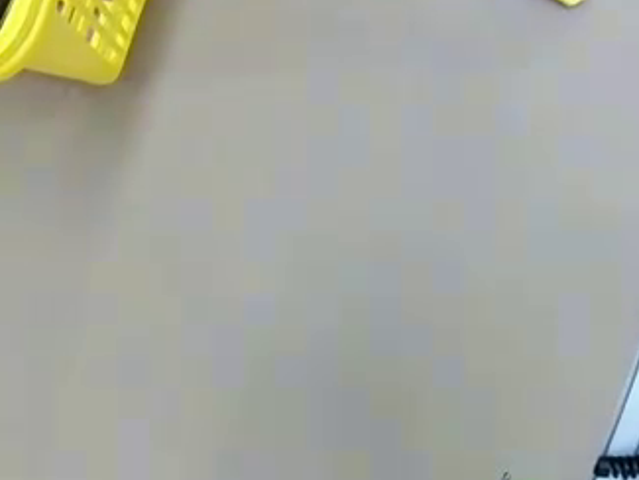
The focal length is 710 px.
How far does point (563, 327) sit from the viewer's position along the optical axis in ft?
1.390

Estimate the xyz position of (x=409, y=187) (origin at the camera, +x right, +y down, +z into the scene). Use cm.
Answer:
(5.5, -3.2, 43.0)

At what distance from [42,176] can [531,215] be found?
313mm

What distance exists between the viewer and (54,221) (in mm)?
441

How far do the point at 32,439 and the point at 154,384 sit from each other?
98mm

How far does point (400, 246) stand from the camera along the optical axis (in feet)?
1.409

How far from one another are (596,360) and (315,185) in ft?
0.680

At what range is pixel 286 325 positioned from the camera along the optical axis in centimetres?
43.2

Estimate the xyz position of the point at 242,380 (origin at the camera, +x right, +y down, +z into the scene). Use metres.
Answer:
(-0.047, 0.087, 0.433)

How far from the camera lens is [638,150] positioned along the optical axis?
1.389 ft

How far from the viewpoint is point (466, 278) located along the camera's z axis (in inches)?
16.82

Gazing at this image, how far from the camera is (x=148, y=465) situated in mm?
435

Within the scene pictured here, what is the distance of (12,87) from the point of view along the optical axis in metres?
0.444

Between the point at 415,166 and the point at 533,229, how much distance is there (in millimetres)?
82

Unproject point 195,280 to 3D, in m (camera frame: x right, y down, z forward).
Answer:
(-0.076, 0.025, 0.435)

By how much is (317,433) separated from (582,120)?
257 mm

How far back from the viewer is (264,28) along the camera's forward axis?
436 millimetres

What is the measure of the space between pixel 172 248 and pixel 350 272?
11.2 cm
